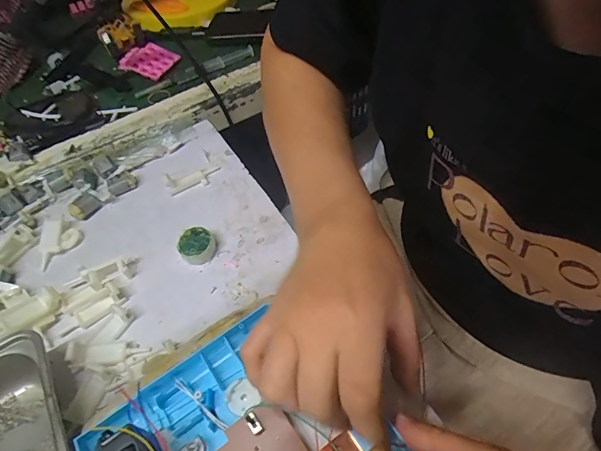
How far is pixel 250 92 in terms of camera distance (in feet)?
1.736

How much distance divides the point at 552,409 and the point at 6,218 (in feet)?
1.793

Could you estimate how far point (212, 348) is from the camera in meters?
0.282

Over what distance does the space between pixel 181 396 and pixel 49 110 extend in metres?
0.440

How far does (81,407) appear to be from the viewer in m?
0.303

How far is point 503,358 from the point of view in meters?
0.346

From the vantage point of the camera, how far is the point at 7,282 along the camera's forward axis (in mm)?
367

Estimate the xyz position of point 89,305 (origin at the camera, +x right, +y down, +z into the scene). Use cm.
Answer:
(-18.5, 7.0, 35.4)

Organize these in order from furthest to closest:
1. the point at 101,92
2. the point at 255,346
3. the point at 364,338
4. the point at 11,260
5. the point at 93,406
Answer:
the point at 101,92
the point at 11,260
the point at 93,406
the point at 255,346
the point at 364,338

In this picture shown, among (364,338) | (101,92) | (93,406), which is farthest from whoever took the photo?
(101,92)

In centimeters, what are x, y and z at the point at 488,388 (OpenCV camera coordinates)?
(16.4, 14.3, 35.7)

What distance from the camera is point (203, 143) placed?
1.562ft

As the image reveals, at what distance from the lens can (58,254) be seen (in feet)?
1.301

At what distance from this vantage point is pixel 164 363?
281 millimetres

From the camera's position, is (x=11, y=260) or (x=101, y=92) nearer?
(x=11, y=260)

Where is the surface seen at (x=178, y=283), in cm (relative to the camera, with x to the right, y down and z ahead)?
(-11.1, 5.2, 36.5)

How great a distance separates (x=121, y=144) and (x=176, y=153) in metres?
0.069

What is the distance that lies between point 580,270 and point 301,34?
0.906ft

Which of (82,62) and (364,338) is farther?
(82,62)

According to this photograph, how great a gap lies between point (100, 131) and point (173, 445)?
381 mm

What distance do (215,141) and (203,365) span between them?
281 millimetres

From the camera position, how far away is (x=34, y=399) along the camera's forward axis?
305mm
